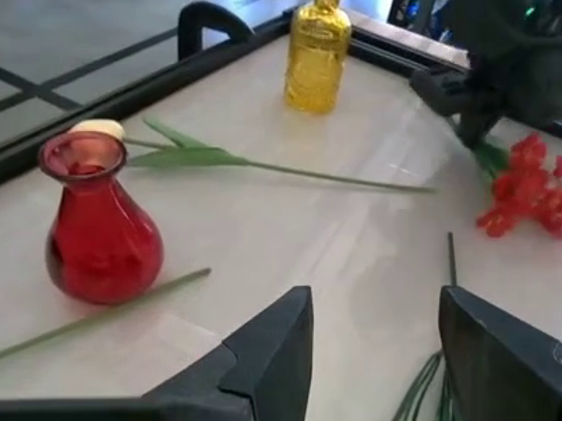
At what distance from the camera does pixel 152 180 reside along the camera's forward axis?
0.407m

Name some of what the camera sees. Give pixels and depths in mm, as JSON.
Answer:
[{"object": "red vase", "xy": [95, 233], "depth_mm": 273}]

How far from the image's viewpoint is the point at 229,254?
35.4 centimetres

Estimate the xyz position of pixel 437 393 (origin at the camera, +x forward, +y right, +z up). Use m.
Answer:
(0.282, 0.103, -0.121)

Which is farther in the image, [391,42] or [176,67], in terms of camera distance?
[391,42]

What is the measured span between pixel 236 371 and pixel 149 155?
1.204 feet

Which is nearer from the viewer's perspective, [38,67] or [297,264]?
[297,264]

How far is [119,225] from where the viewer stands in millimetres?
277

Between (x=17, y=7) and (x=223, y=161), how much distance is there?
2640mm

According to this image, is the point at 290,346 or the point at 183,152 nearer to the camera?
the point at 290,346

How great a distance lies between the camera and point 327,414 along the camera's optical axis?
266mm

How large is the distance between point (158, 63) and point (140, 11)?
641 millimetres

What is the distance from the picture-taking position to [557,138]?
0.572 metres

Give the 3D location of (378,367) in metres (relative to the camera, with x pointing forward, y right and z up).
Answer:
(0.293, 0.065, -0.105)

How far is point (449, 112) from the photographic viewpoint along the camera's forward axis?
1.300 ft

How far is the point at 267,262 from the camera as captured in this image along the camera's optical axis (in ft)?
1.155

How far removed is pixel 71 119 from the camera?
0.435 m

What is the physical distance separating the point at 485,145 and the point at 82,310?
0.409 meters
